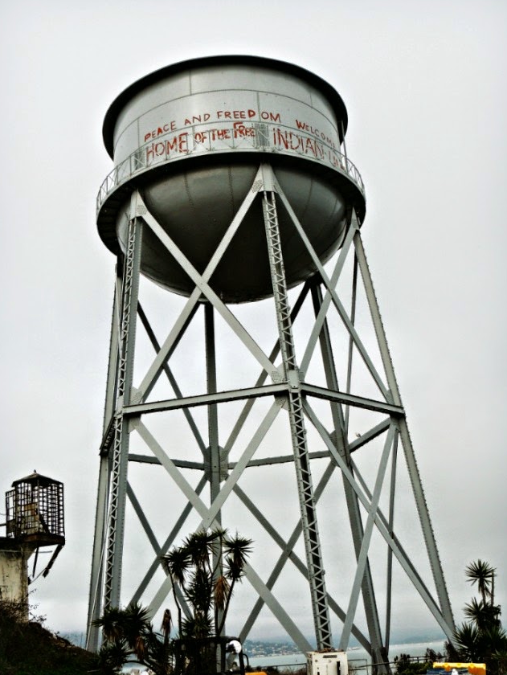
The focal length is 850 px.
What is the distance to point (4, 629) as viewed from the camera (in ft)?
73.4

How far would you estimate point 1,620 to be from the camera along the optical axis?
2293cm

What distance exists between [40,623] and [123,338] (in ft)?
31.0

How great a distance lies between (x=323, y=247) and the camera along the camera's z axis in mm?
23734

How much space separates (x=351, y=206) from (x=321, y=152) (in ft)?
6.71

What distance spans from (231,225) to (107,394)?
6620mm

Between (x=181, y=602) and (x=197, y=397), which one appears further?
(x=181, y=602)

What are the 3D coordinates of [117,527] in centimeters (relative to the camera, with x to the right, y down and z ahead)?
(-301, 421, 1879)

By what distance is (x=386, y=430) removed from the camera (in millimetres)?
22715

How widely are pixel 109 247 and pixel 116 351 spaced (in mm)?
3107

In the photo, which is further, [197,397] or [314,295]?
[314,295]

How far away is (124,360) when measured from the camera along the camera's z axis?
2082cm

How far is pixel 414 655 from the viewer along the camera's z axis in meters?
21.6

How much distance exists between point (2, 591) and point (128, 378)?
896 cm

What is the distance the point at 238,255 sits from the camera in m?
22.8

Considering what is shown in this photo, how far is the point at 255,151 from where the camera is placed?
20624mm

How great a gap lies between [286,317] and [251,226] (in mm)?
3312

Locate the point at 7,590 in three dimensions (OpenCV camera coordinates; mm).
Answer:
(-7280, 7481, 25076)

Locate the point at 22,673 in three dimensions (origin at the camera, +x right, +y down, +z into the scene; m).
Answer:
(-5.31, 7.75, 19.48)

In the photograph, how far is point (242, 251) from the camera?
22.6m
